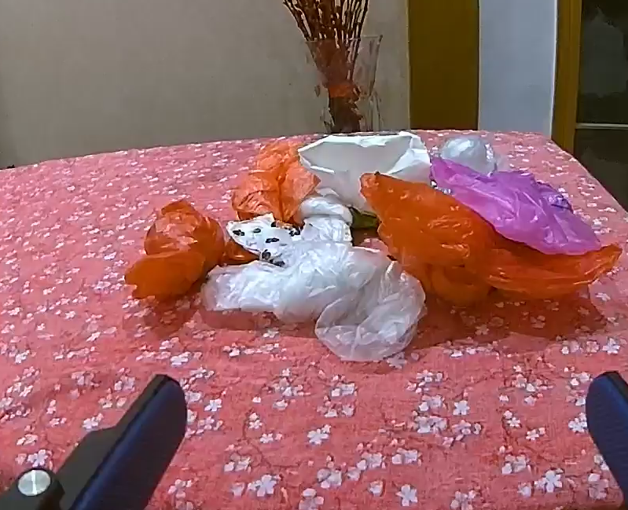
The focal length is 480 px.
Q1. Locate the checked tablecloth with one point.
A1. no checked tablecloth in view

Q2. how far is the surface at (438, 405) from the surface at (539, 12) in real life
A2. 105.9 cm

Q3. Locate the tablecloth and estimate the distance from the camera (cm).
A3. (0, 331), 33.1 cm

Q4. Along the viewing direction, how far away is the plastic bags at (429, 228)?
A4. 27.9 cm

